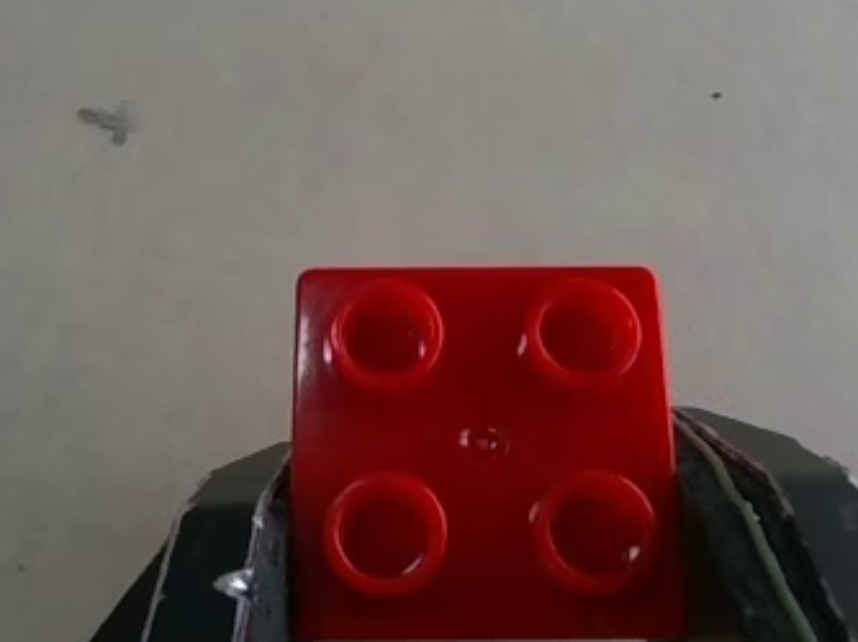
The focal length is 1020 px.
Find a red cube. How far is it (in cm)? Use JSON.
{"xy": [481, 458], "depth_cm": 8.2}
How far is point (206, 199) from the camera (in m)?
0.144
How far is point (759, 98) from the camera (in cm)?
16.2
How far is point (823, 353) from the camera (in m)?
0.144
